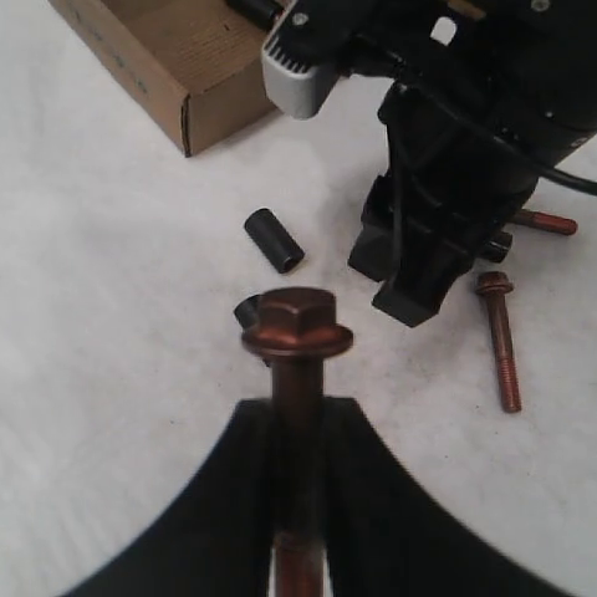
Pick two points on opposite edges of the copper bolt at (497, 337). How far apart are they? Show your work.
Actual size ~ 7.3 cm
Endpoints: (493, 271), (502, 406)
Size in the image = sqrt((502 - 493)**2 + (406 - 271)**2) = 135 px
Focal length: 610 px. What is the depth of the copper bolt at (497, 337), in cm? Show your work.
Depth = focal length * actual size / size in the image = 610 * 7.3 / 135 = 33.0 cm
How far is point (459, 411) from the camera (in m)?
0.32
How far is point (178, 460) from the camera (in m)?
0.29
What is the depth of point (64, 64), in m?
0.38
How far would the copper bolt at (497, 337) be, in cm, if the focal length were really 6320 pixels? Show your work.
Depth = focal length * actual size / size in the image = 6320 * 7.3 / 135 = 341.7 cm
